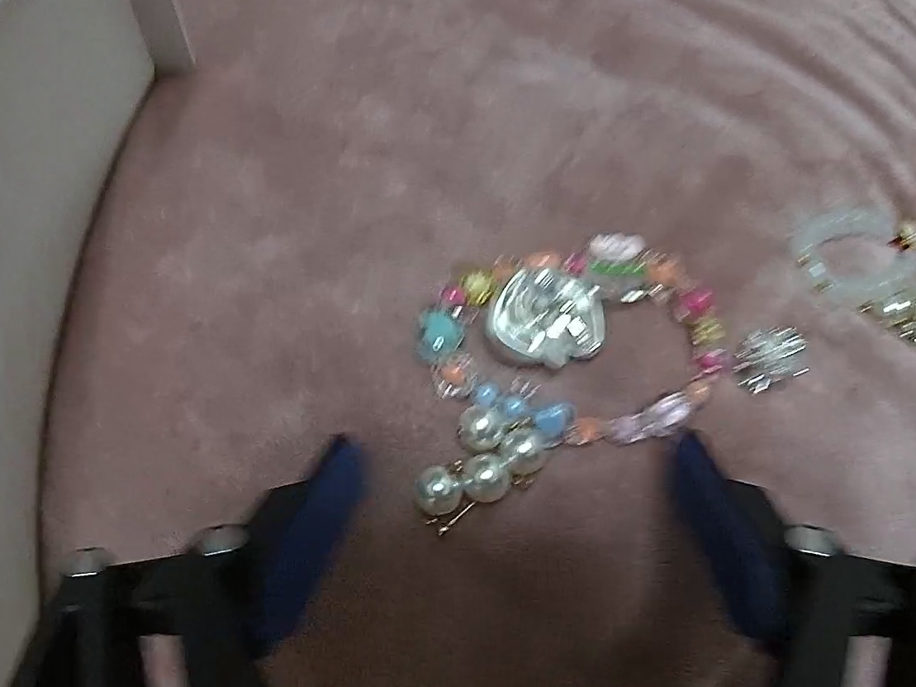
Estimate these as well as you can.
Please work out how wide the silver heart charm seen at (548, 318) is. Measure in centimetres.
~3.2 centimetres
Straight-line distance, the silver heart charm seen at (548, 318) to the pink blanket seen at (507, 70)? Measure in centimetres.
~10.2 centimetres
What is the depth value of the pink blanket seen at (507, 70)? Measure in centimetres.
~17.7 centimetres
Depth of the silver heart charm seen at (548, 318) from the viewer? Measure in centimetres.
~13.4 centimetres
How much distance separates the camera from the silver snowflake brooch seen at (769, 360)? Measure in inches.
~5.2 inches
